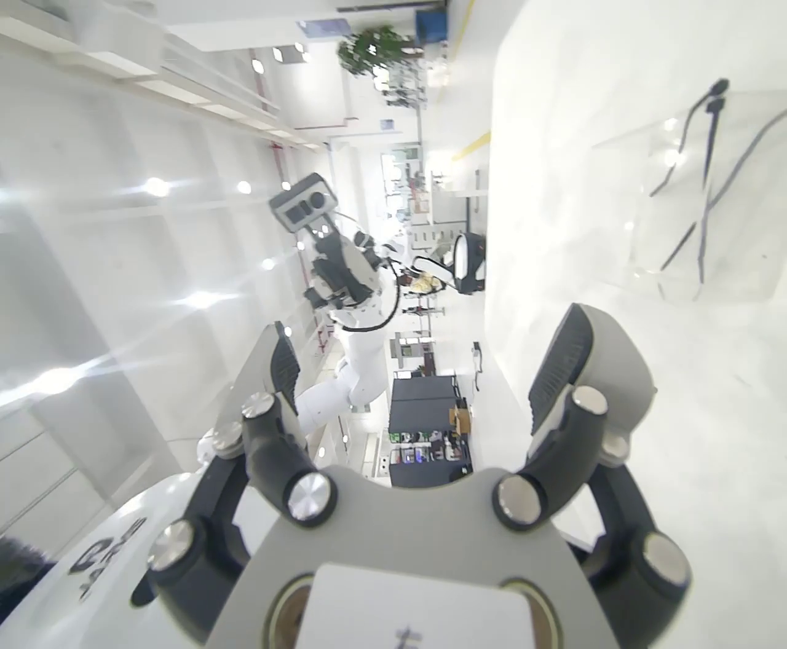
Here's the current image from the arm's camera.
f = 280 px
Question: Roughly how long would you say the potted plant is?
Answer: 1.13 metres

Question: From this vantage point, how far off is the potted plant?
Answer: 4.31 metres

